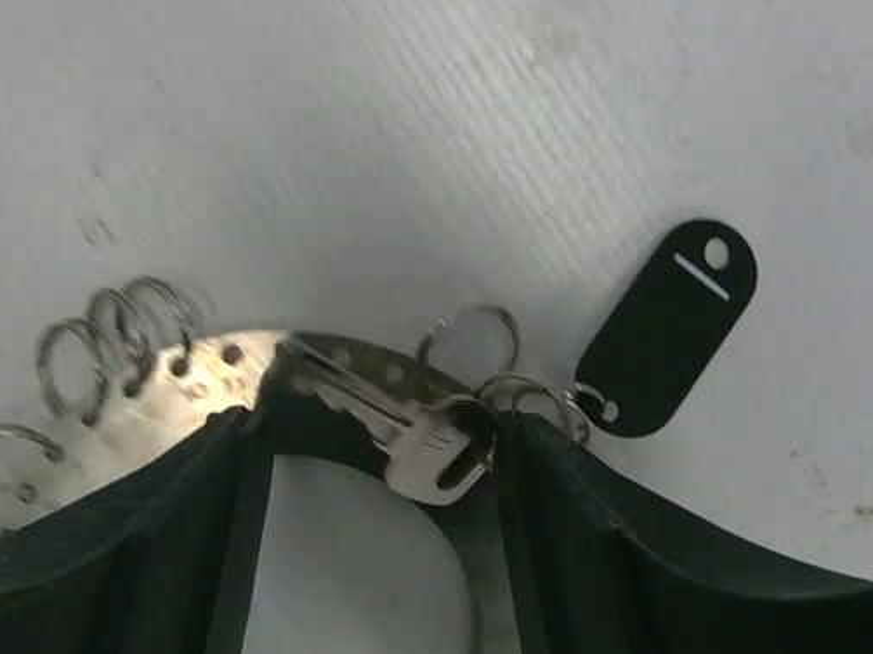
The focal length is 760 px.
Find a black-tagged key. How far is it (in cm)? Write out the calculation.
Location: (658, 339)
Edges: (599, 426), (733, 229)
Size in the image = sqrt((733 - 599)^2 + (426 - 229)^2) = 238 px
True size: about 4.7 cm
Distance from the camera = focal length * true size / size in the image = 760 * 4.7 / 238 = 15.0 cm
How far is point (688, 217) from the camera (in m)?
0.147
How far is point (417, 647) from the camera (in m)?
0.166
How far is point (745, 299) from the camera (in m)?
0.148
